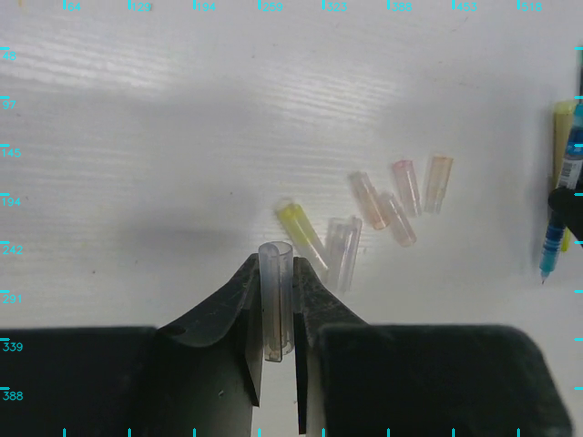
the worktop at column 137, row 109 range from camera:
15.1 centimeters
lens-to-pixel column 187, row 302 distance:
18.3 centimeters
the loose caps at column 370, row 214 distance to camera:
19.9 centimeters
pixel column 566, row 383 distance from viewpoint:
30.8 centimeters
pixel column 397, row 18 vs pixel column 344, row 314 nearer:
Pixel column 344, row 314
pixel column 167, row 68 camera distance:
15.0 centimeters
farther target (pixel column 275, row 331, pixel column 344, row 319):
Pixel column 275, row 331
